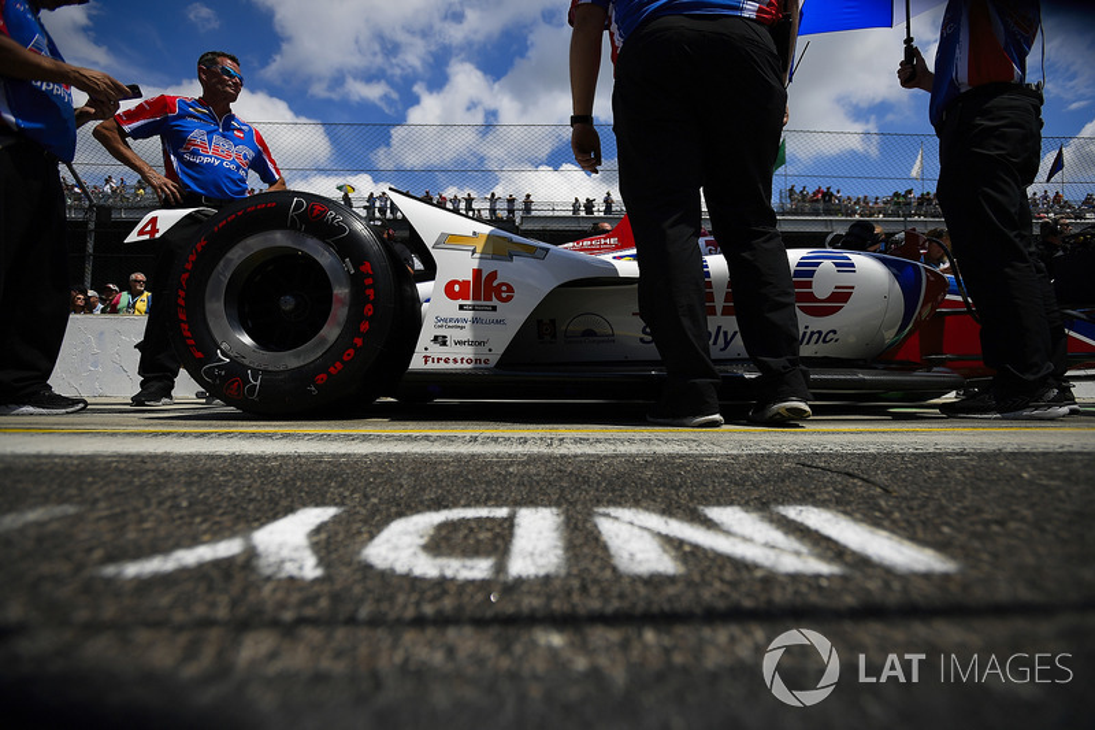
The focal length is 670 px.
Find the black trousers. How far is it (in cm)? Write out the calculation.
Position in the image: (716, 152)
Edges: (686, 15), (716, 407)
Apparent size = sqrt((716 - 686)**2 + (407 - 15)**2) = 393 px
Physical size ~ 107.2 cm
Distance = focal length * physical size / apparent size = 670 * 107.2 / 393 = 182.8 cm
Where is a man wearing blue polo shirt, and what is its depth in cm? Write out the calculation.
Position in the image: (188, 182)
Edges: (147, 404), (212, 51)
Apparent size = sqrt((212 - 147)**2 + (404 - 51)**2) = 359 px
Physical size ~ 147.7 cm
Distance = focal length * physical size / apparent size = 670 * 147.7 / 359 = 275.7 cm
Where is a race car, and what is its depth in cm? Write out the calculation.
Position in the image: (497, 314)
Edges: (169, 286), (962, 375)
Apparent size = sqrt((962 - 169)**2 + (375 - 286)**2) = 798 px
Physical size ~ 242.4 cm
Distance = focal length * physical size / apparent size = 670 * 242.4 / 798 = 203.5 cm
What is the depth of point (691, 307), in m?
1.791
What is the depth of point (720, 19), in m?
1.772
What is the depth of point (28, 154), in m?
2.019
